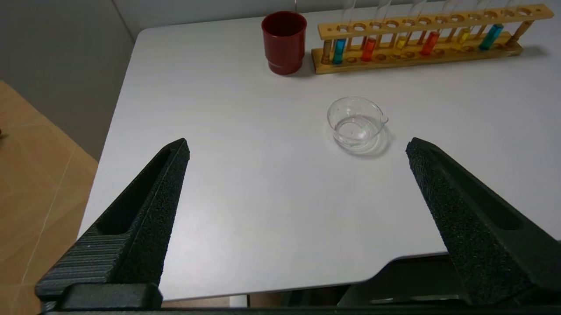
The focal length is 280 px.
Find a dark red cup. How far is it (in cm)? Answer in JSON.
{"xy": [283, 24], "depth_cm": 53.7}
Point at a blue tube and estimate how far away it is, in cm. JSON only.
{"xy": [497, 27], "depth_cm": 50.6}
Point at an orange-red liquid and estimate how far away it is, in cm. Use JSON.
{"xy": [433, 36], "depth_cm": 51.5}
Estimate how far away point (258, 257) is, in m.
0.372
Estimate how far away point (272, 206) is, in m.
0.410
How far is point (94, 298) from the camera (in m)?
0.059
